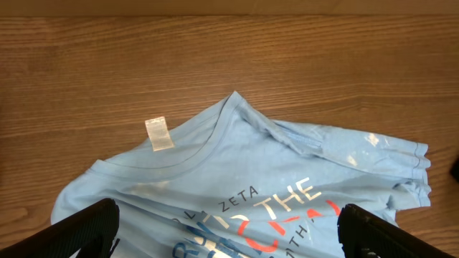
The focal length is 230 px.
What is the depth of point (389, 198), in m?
0.355
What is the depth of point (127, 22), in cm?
34.4
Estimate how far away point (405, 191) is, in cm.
36.2
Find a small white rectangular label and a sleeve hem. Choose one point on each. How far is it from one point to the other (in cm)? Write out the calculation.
Small white rectangular label: pixel (159, 134), depth ≈ 31.7 cm
Sleeve hem: pixel (419, 165), depth ≈ 37.6 cm
Offset across the image ≈ 40.9 cm
Depth offset = 37.6 − 31.7 = 5.9 cm
Total distance = √(offset across the image² + depth offset²) = √(40.9² + 5.9²) = 41.3 cm
